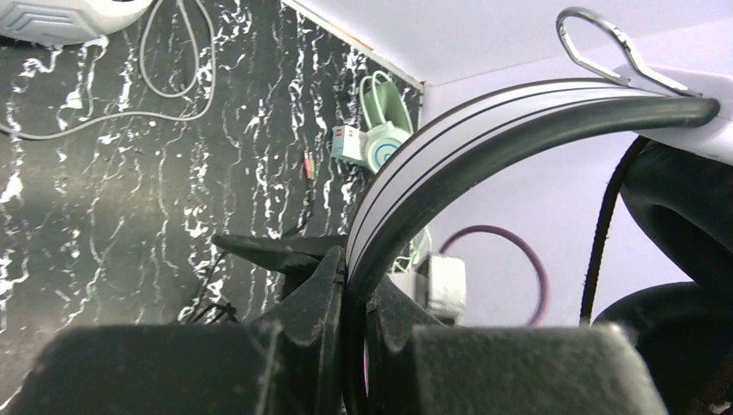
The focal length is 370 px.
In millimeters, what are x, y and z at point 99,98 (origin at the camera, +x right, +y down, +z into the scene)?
(-294, -127, 417)

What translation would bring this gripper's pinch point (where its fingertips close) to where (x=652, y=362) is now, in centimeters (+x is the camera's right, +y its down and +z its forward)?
(15.0, 5.9, 3.7)

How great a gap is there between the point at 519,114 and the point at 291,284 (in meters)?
0.271

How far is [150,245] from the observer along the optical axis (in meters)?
0.459

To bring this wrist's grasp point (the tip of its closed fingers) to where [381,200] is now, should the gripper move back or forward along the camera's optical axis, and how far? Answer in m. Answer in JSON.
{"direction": "back", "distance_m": 0.045}

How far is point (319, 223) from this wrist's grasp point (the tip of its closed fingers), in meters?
0.532

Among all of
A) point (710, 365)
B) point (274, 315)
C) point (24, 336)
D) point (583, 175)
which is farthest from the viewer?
point (583, 175)

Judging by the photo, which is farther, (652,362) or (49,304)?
(49,304)

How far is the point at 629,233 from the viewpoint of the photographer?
2.216 feet

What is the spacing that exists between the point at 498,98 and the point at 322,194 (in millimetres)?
590

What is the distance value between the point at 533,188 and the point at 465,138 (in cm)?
77.6

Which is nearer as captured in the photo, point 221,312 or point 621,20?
point 221,312

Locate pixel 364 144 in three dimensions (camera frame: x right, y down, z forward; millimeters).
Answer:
(8, -124, 701)

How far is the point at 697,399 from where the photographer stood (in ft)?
0.577

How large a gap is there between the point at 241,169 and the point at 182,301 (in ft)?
0.661

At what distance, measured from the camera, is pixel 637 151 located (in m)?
0.136

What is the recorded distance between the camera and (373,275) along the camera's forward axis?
9.5 centimetres

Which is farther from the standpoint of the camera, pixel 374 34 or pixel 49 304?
pixel 374 34

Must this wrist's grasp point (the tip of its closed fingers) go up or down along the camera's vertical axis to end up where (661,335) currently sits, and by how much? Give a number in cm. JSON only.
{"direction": "down", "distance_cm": 4.5}

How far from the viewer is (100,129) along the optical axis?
0.418 meters

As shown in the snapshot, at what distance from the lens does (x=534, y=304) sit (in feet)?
2.507

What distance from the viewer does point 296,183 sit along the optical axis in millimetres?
636

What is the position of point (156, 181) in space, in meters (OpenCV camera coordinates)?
(-0.254, -0.038, 0.464)

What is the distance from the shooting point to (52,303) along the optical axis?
0.386 m

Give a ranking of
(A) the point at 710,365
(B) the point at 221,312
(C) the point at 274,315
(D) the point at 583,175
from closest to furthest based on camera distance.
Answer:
(C) the point at 274,315, (A) the point at 710,365, (B) the point at 221,312, (D) the point at 583,175

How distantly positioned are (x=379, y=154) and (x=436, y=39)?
28.1cm

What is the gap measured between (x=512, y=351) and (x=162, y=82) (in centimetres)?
53.8
